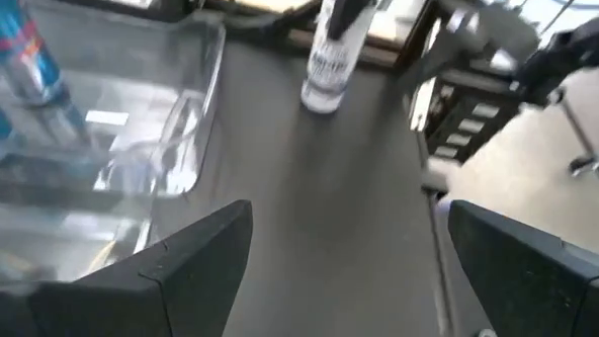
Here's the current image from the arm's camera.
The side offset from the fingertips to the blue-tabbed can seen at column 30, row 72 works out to 29.9 centimeters left.
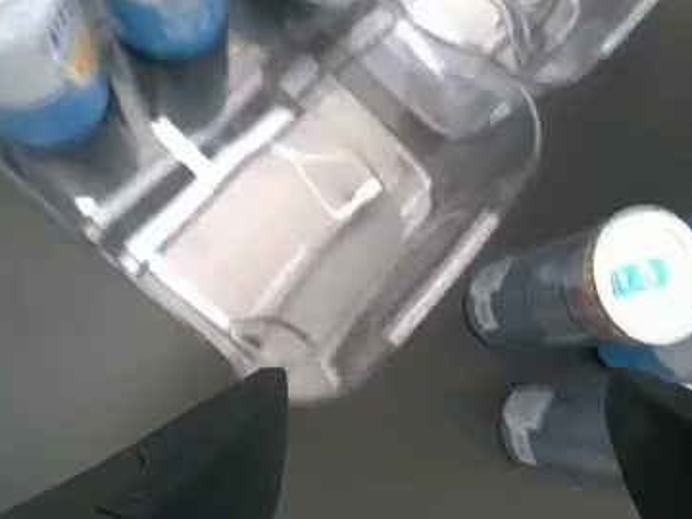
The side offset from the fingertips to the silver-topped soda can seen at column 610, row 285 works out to 7.4 centimeters right.
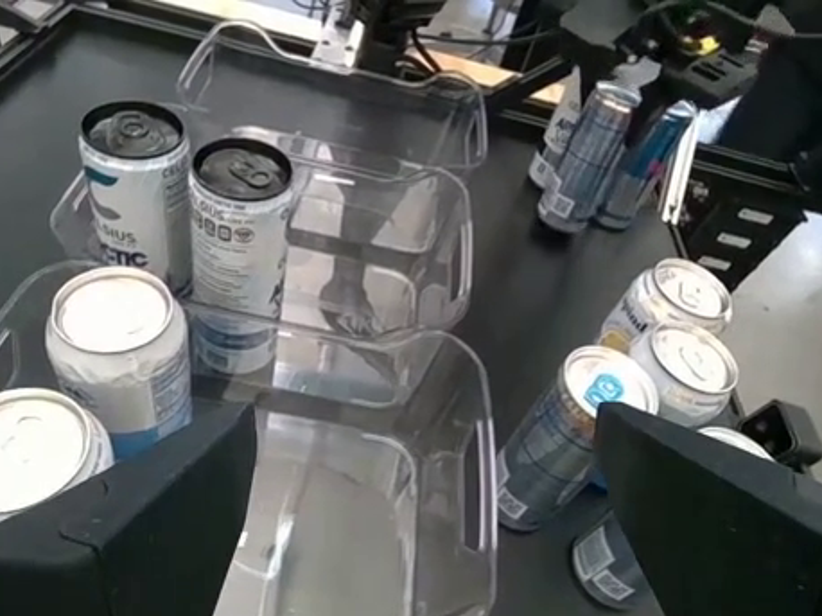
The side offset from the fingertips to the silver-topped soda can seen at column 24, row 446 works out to 15.0 centimeters left.
